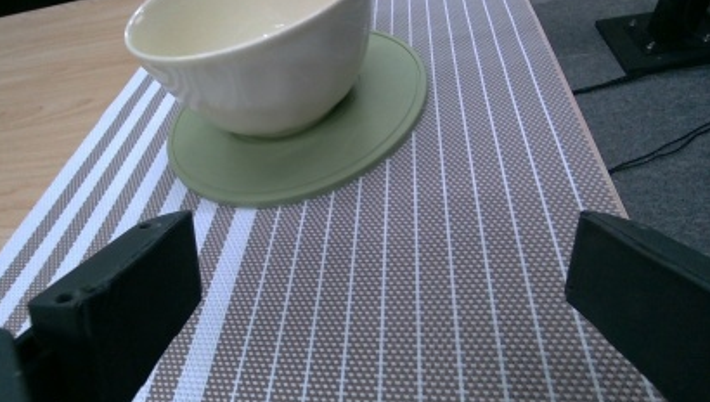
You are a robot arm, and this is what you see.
* **the green coaster at column 331, row 156 depth from viewpoint:** 0.19 m.
* **the bowl at column 248, row 56 distance from viewpoint:** 0.14 m.
* **distance from camera to the point at column 442, row 155:** 0.18 m.
* **the point at column 419, row 155 z-depth:** 0.18 m.
* **closest to lens, the point at column 409, row 56 or the point at column 676, row 168:** The point at column 409, row 56.
* **3D dist the bowl at column 248, row 56 to the green coaster at column 331, row 156:** 0.06 m.
* **dist the point at column 645, row 350 to the point at column 409, row 56:** 0.20 m.
